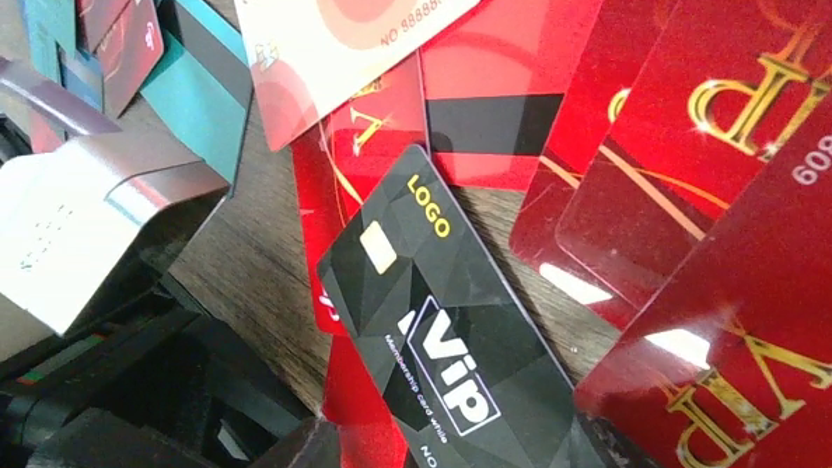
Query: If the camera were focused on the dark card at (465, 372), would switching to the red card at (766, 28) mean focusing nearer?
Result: yes
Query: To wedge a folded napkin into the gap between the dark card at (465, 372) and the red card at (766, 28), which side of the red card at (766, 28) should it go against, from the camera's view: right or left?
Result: left
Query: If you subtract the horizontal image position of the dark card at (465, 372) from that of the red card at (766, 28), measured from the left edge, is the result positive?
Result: yes
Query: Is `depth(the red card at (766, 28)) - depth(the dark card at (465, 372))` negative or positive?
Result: negative
